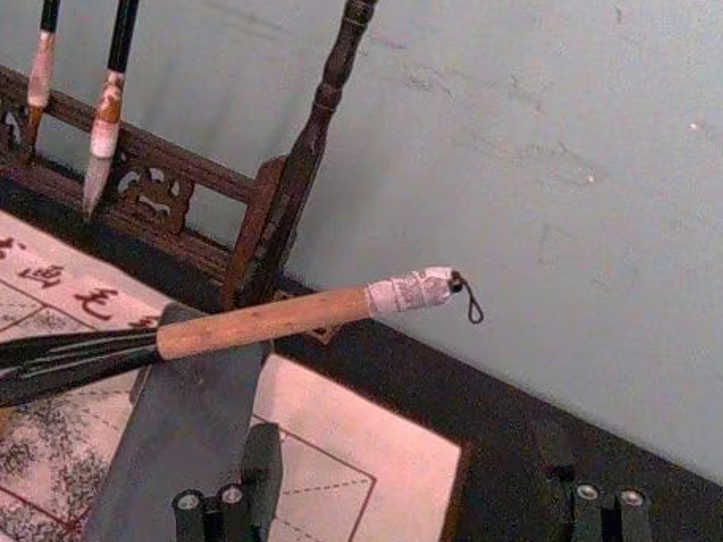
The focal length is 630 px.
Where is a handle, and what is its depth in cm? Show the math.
Position in the image: (428, 287)
Endpoints: (158, 343), (453, 282)
Size in the image = √((453 - 158)² + (343 - 282)²) = 301 px
Real size ≈ 11.3 cm
Distance from the camera = focal length · real size / size in the image = 630 · 11.3 / 301 = 23.7 cm
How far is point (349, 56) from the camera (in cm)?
28.3
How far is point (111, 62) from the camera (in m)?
0.296
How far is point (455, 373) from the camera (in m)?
0.431
